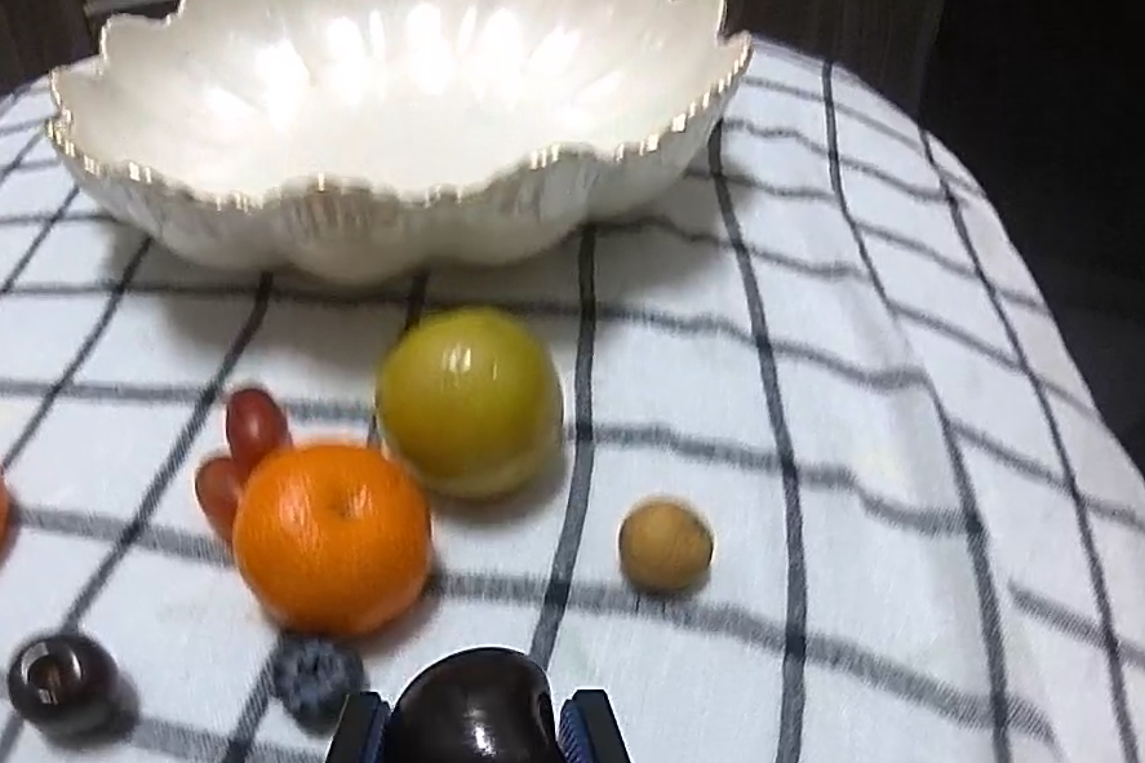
check: width of the green-yellow fruit at (466,394) < 7 centimetres? Reply YES or NO.
YES.
How wide is the small brown round fruit at (668,545), so I know how far to open the claw (centimetres)?
2.3 centimetres.
Let me know the depth of the small brown round fruit at (668,545). In centimetres, please.
18.2 centimetres.
Compute the depth of the dark appliance in camera coordinates. In centimetres, please.
40.6 centimetres.
Can you tell how far the green-yellow fruit at (466,394) is from the camera (centimetres)?
18.6 centimetres.
